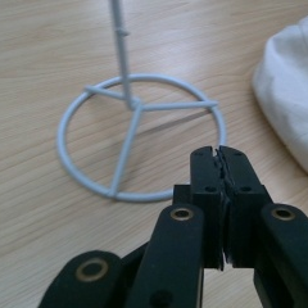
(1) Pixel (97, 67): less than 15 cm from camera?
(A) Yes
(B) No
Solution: (B)
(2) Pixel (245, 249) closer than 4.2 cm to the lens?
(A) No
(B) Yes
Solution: (A)
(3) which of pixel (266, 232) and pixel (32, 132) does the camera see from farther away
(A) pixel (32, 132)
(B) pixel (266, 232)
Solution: (A)
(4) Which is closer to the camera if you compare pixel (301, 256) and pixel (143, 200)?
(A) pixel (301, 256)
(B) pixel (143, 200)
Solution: (A)
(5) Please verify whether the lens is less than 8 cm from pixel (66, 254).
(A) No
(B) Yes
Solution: (A)
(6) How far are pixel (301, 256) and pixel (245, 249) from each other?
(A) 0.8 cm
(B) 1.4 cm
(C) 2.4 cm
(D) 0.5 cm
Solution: (C)
